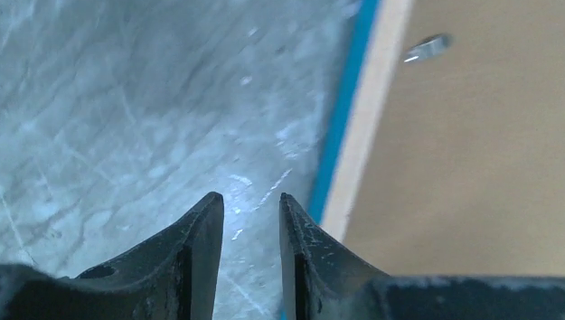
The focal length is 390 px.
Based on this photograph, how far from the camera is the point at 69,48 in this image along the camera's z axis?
0.536 feet

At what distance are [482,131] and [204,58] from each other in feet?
0.53

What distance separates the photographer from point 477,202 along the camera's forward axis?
0.814 ft

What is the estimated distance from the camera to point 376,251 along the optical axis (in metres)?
0.24

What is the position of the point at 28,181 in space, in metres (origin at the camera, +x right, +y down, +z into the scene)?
(-0.121, 0.010, 0.180)

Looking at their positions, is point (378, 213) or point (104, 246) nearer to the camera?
point (104, 246)

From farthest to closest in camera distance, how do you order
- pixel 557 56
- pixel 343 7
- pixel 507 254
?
pixel 507 254 → pixel 557 56 → pixel 343 7

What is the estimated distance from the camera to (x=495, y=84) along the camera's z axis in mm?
219

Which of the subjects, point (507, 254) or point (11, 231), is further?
point (507, 254)

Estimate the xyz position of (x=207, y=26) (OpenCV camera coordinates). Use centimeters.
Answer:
(-3.4, -6.0, 17.3)

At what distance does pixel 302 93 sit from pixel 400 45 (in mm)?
55

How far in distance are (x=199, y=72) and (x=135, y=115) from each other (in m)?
0.04

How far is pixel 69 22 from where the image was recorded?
160 mm

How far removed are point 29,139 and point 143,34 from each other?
72 mm

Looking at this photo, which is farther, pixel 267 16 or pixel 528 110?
pixel 528 110

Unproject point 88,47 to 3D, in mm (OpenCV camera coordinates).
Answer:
(-85, -49, 165)

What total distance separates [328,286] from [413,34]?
0.541ft

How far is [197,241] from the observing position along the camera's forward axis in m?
0.10

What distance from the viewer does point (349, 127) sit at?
0.21 m

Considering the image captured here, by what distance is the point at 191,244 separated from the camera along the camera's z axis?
0.302 ft

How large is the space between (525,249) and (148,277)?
0.28 metres

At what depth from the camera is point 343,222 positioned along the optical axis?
0.755 ft

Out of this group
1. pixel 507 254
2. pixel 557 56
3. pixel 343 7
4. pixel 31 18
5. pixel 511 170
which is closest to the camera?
pixel 31 18
